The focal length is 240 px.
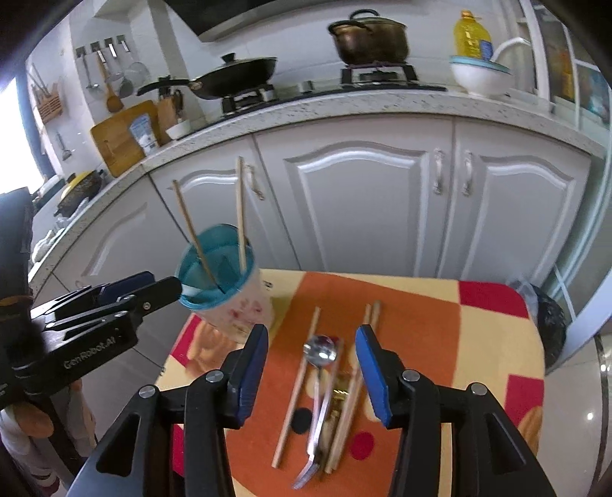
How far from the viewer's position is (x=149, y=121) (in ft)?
2.334

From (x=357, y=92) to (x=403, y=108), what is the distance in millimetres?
99

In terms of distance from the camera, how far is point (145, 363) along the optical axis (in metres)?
0.656

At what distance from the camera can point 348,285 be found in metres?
0.373

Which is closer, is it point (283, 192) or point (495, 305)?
point (495, 305)

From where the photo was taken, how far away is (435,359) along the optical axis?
0.255 metres

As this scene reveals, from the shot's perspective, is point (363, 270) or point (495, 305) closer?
point (495, 305)

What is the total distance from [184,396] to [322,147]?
0.510 metres

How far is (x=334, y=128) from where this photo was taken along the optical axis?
1.376 feet

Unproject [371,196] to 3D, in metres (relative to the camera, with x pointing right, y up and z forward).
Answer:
(0.148, 0.176, 0.524)

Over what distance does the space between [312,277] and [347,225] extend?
262mm

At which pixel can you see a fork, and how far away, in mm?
(306,472), 188 mm

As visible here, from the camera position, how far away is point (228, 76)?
49.3cm

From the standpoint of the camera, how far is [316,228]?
643 millimetres

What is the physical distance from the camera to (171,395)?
0.229ft

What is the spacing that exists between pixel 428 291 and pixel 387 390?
0.296 meters

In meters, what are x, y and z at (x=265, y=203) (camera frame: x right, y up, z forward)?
(-0.118, 0.185, 0.622)

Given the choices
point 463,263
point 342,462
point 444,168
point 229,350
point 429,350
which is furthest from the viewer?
point 463,263
